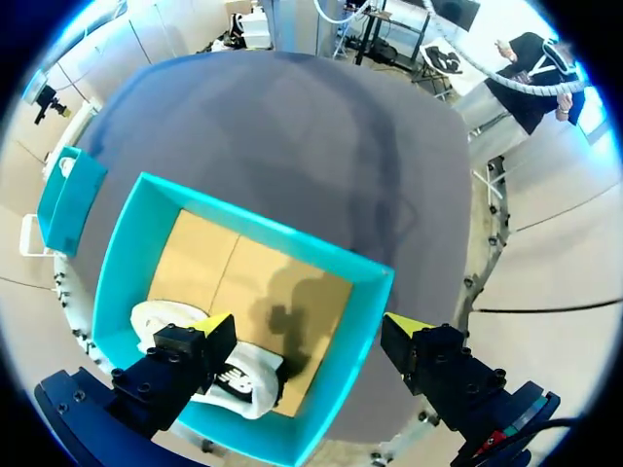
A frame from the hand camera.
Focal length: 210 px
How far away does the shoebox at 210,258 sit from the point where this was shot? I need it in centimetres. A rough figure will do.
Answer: Approximately 34 cm
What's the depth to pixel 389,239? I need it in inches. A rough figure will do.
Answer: Approximately 14 in
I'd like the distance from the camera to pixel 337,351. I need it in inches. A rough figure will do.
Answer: Approximately 10 in
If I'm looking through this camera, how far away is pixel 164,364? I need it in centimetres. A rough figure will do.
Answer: Approximately 5 cm
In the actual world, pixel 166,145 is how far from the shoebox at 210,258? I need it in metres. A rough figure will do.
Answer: Approximately 0.34 m
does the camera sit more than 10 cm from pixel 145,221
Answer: Yes
